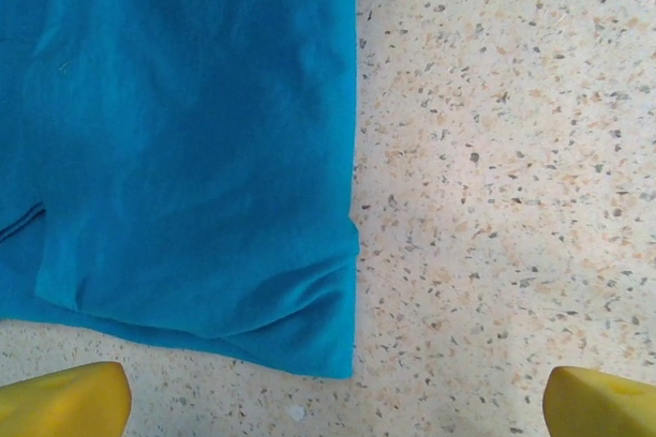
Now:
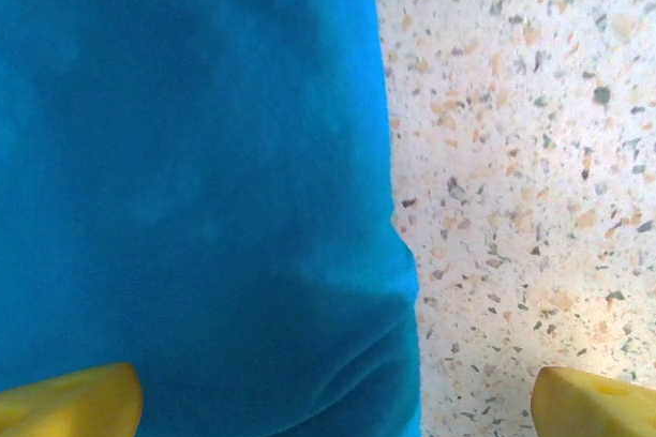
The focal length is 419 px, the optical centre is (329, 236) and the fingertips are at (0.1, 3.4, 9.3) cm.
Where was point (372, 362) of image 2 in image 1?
[323, 287]
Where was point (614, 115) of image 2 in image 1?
[480, 168]
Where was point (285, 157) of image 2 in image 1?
[295, 167]
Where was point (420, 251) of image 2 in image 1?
[369, 237]
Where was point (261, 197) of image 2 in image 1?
[278, 184]
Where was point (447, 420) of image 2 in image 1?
[371, 350]
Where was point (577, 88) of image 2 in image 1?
[462, 151]
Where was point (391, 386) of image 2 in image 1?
[334, 309]
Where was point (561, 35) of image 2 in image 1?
[456, 122]
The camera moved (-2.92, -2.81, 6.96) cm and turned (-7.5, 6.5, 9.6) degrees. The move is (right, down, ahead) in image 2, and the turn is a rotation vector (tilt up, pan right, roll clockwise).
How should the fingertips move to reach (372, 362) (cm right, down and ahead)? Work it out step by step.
Same point in image 1: (323, 287)
Lens distortion: small
Without the rotation = (323, 287) rotated by (7.5, -6.5, -9.6) degrees = (280, 237)
Disparity in y = 237 − 362 = -125 px
Pixels from centre = 237 − 236 = 1 px
Depth = (focal length × move down − pixels from centre × move ahead) ÷ disparity = (419 × (-2.81) − 1 × 6.96) ÷ (-125) = (-1177.39 − 6.96) ÷ (-125) = -1184.35 ÷ (-125) = 9.5 cm
Right of the camera = (x − centre x) × depth ÷ focal length = (372 − 329) × 9.5 ÷ 419 = 1.0 cm
Down from the camera = (y − centre y) × depth ÷ focal length = (362 − 236) × 9.5 ÷ 419 = 2.9 cm
Offset = (right, down, depth) − fingertips = (1.0, 2.9, 9.5) − (0.1, 3.4, 9.3) = (0.9, -0.5, 0.2) cm
If I closed now, would that point be between the fingertips? yes
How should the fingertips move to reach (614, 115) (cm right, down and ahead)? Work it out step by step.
Same point in image 1: (480, 168)
Lens distortion: small
Without the rotation = (480, 168) rotated by (7.5, -6.5, -9.6) degrees = (415, 93)
Disparity in x = 415 − 614 = -199 px
Pixels from centre = 415 − 329 = 86 px
Depth = (focal length × move right − pixels from centre × move ahead) ÷ disparity = (419 × (-2.92) − 86 × 6.96) ÷ (-199) = (-1223.48 − 598.56) ÷ (-199) = -1822.04 ÷ (-199) = 9.2 cm
Right of the camera = (x − centre x) × depth ÷ focal length = (614 − 329) × 9.2 ÷ 419 = 6.3 cm
Down from the camera = (y − centre y) × depth ÷ focal length = (115 − 236) × 9.2 ÷ 419 = -2.7 cm
Offset = (right, down, depth) − fingertips = (6.3, -2.7, 9.2) − (0.1, 3.4, 9.3) = (6.2, -6.1, -0.1) cm
If I closed now, would that point be between the fingertips? no
